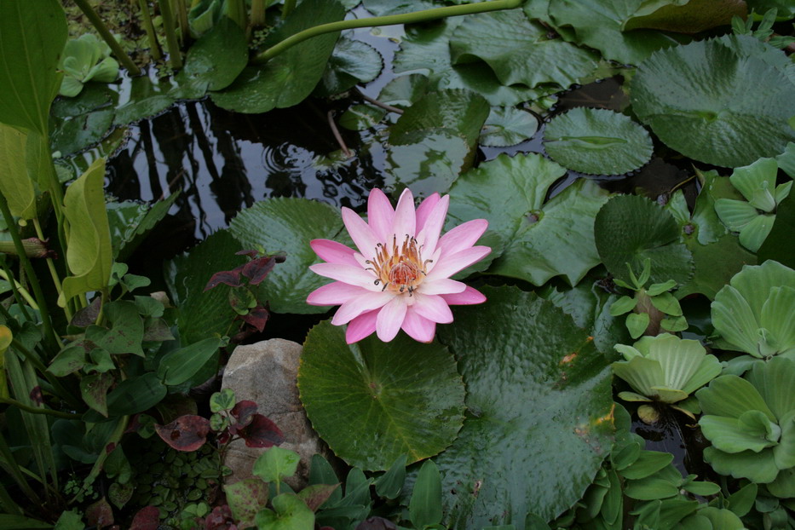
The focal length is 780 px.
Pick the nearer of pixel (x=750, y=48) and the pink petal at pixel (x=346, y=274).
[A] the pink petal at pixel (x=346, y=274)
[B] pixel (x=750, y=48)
[A]
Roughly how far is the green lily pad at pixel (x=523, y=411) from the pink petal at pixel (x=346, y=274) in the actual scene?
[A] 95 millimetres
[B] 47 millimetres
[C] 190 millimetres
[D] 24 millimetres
[C]
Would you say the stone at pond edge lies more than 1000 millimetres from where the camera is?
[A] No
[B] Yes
[A]
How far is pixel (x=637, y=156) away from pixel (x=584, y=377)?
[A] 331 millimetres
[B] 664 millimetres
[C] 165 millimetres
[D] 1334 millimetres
[A]
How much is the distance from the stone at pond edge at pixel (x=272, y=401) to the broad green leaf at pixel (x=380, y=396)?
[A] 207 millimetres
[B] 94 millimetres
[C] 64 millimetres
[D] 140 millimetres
[B]
